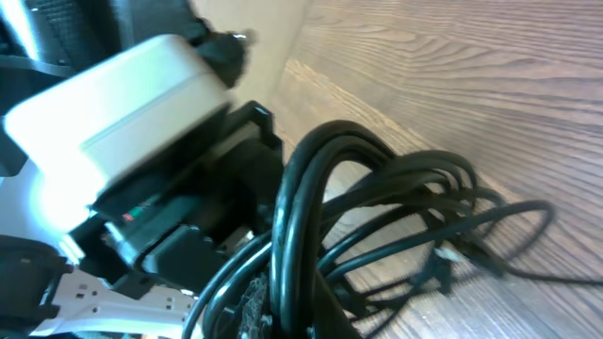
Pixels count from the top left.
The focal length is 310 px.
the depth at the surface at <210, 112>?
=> 0.076m.
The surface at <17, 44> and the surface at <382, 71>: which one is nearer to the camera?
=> The surface at <17, 44>.
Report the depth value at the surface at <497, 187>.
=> 0.299m.
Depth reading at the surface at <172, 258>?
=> 0.108m.
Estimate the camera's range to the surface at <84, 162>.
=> 0.063m.
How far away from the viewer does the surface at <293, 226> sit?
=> 0.078m.
